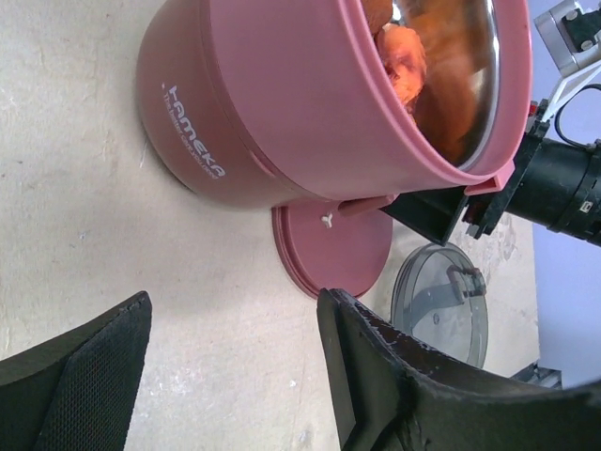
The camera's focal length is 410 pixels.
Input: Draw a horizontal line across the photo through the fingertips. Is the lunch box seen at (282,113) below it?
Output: no
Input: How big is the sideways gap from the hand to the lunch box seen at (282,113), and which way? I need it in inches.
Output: 0.6 in to the right
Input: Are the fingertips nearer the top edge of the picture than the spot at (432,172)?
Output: no
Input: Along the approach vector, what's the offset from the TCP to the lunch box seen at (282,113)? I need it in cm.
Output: 5.1 cm
